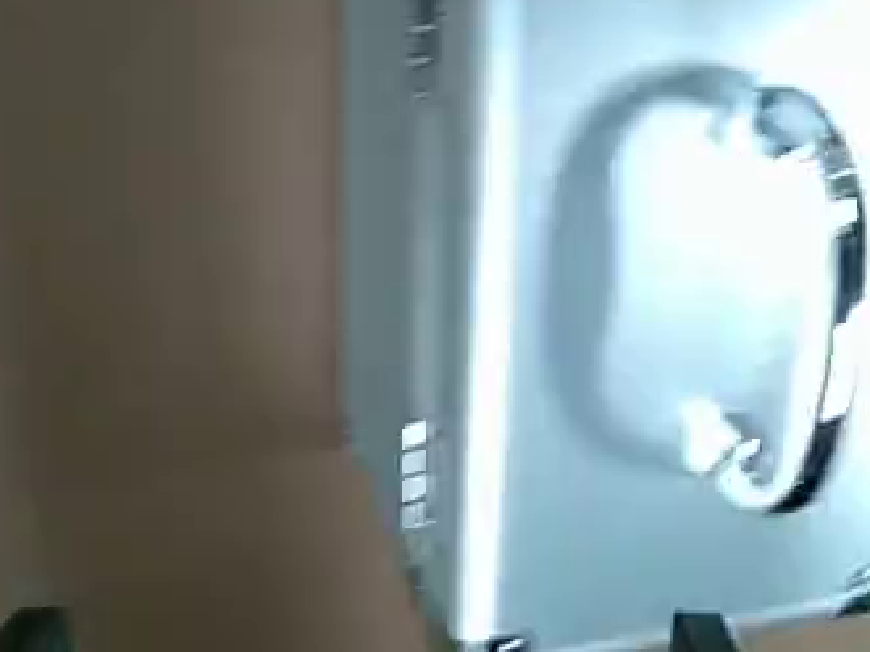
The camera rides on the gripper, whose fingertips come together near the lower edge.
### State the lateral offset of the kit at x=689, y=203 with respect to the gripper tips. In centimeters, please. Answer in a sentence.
The left/right gap between the gripper fingers and the kit at x=689, y=203 measures 7.4 cm right.

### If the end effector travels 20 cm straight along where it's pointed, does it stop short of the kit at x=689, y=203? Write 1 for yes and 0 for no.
0

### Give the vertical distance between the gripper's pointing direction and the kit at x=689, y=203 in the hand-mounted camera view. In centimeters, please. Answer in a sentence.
In the tool frame, the up-or-down offset from the tool line to the kit at x=689, y=203 is 6.0 cm up.

